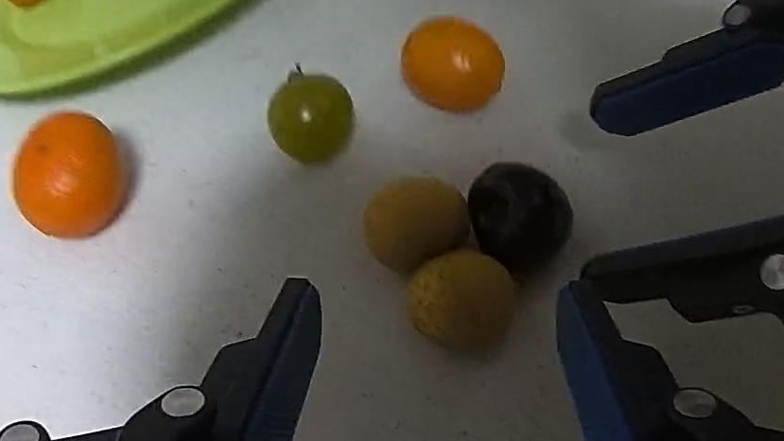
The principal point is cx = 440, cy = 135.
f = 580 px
[request] How many cm is the dark plum from the camera along each axis? The axes are x right, y down, z forward; give signed x, y, z.
[reply] (2.1, 1.9, 14.8)
